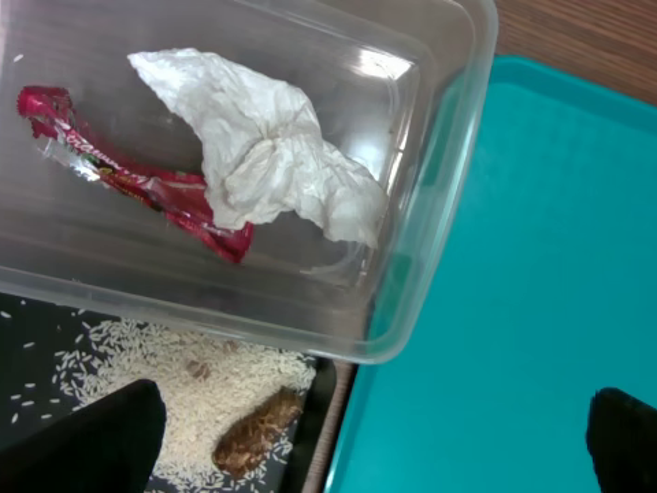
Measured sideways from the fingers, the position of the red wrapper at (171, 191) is 118 mm left.
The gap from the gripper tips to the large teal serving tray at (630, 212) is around 319 mm.
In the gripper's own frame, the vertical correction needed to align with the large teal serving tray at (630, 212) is 53 mm down.
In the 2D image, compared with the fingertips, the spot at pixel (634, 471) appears lower.
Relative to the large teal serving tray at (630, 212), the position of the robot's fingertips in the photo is lower.
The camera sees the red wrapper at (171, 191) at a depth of 255 mm.
